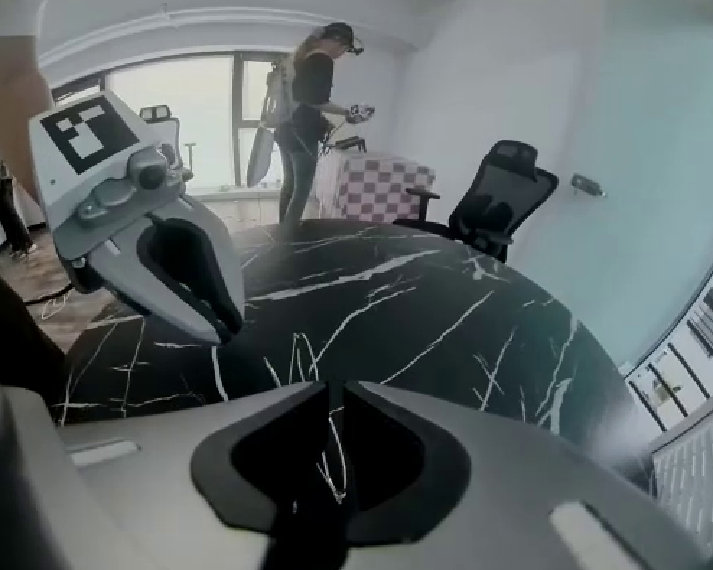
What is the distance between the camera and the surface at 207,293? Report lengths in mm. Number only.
138
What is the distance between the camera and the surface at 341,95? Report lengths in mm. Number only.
2106
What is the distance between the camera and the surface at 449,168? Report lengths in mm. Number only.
1787
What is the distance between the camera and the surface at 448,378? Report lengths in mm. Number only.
217
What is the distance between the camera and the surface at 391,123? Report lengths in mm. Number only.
2460
